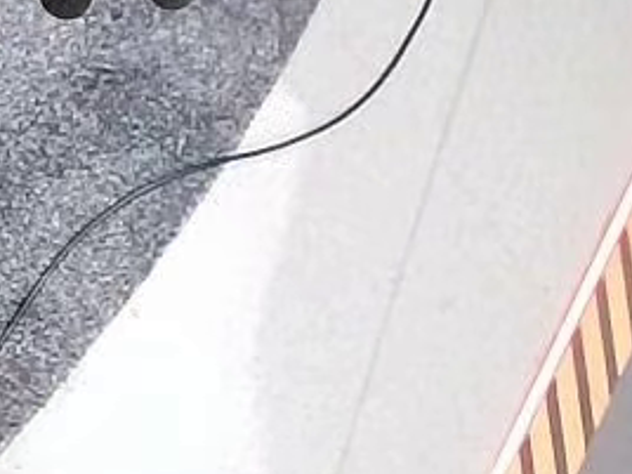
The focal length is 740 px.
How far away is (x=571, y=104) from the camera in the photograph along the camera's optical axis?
34.50 inches

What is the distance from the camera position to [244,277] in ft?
2.12

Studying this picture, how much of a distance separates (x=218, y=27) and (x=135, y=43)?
80 millimetres

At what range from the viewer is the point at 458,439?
77.4cm

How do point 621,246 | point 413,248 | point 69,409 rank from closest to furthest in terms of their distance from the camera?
point 69,409, point 413,248, point 621,246

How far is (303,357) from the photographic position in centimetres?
68.0

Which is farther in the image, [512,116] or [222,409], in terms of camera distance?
[512,116]

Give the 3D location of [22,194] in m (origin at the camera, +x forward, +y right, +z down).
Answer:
(0.530, -0.216, -0.029)

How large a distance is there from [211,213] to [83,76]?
15.8cm

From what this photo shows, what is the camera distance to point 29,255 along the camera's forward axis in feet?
1.75

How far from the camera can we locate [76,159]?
1.823 ft

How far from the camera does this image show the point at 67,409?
556 millimetres

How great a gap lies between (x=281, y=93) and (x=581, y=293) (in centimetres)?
39.0

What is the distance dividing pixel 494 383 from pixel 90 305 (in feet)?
1.35

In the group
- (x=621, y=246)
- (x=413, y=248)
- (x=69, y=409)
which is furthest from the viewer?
(x=621, y=246)

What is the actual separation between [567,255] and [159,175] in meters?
0.45

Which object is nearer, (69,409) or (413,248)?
(69,409)

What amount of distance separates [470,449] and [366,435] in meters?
0.12

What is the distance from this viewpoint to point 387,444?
0.73 metres

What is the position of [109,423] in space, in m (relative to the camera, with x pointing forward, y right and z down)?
(0.577, -0.158, 0.146)

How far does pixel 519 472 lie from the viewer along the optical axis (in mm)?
815

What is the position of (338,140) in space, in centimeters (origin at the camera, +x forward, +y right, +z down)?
(70.7, 1.9, -8.8)

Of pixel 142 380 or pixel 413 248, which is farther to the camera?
pixel 413 248
